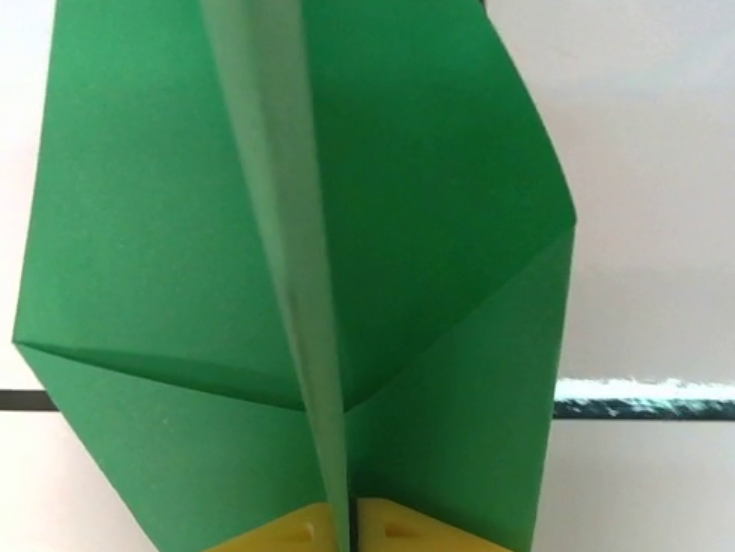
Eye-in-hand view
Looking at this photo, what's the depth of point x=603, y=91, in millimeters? about 108 millimeters
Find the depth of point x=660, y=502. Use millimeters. about 102 millimeters
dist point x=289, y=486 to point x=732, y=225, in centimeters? about 8.7 centimeters
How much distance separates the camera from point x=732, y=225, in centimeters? about 10.5 centimeters
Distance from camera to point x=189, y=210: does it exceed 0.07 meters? yes
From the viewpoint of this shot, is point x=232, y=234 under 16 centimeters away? yes
